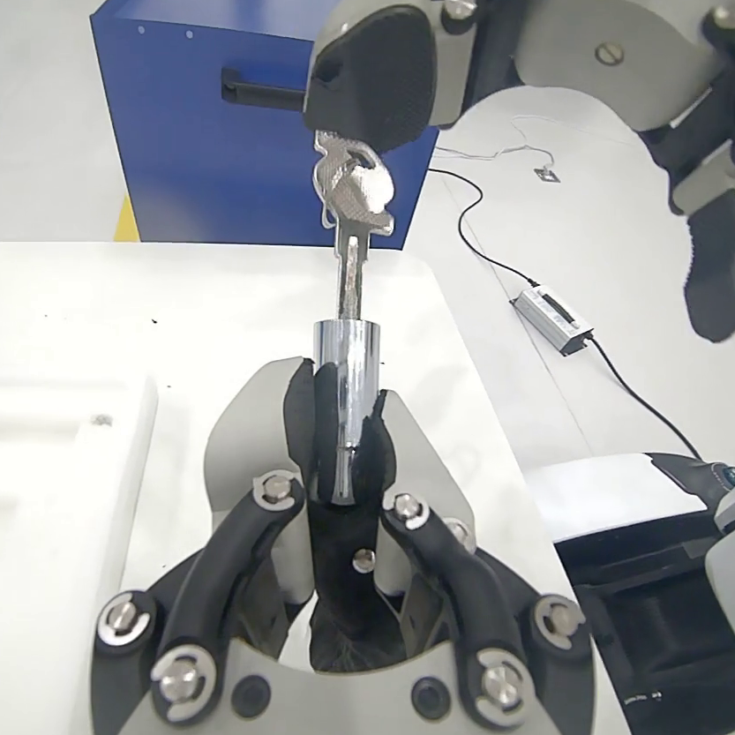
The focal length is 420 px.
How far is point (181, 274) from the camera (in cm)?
50.9
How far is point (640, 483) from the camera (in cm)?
76.3
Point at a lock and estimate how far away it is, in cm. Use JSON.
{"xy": [348, 386], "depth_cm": 10.8}
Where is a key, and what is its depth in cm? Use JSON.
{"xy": [352, 191], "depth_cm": 12.0}
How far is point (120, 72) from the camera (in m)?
0.450
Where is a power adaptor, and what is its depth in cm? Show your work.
Pixel: (551, 311)
Edges: (521, 292), (584, 347)
Size in pixels = sqrt((584 - 521)^2 + (347 - 292)^2) = 84 px
Physical size: about 28.9 cm
Depth = focal length * physical size / size in pixels = 420 * 28.9 / 84 = 144.5 cm
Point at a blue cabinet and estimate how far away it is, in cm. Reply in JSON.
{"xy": [228, 147], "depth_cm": 52.3}
